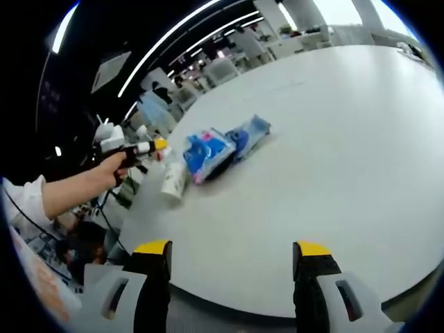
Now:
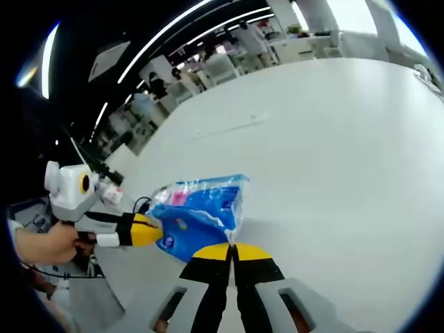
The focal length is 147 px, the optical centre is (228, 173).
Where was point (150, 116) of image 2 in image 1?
[157, 124]
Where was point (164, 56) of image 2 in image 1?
[160, 68]
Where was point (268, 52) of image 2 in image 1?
[266, 53]
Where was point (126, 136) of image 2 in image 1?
hidden
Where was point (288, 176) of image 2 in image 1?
[338, 97]
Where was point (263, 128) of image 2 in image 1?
[303, 84]
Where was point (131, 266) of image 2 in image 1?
[198, 218]
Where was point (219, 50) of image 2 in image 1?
[220, 54]
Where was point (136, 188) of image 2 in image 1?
[179, 155]
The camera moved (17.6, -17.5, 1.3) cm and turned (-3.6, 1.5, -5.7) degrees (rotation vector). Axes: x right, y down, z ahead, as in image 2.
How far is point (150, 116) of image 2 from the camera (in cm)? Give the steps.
In image 1: (157, 124)
Lens distortion: too large to triangulate
Depth ≈ 309.8 cm
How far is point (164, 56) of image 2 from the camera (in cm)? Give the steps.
In image 1: (160, 68)
Lens distortion: too large to triangulate
Depth ≈ 305.0 cm
